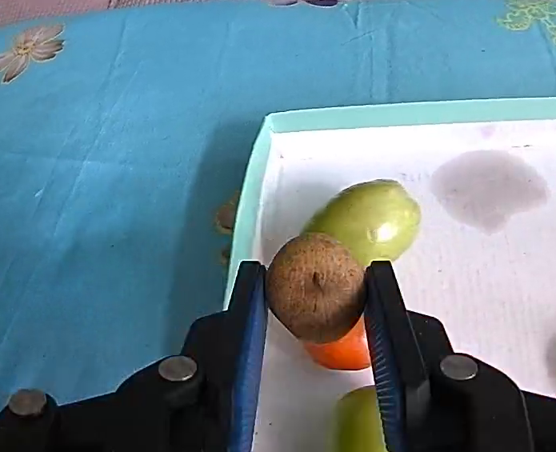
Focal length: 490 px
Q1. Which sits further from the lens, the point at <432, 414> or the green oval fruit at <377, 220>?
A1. It would be the green oval fruit at <377, 220>.

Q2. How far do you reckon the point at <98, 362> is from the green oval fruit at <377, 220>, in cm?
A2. approx 14.0 centimeters

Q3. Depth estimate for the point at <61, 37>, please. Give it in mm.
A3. Approximately 379 millimeters.

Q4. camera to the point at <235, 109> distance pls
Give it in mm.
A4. Roughly 293 millimeters from the viewpoint.

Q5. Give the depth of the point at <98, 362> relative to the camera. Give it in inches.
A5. It's roughly 8.3 inches from the lens.

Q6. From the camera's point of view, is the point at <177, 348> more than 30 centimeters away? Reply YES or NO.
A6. NO

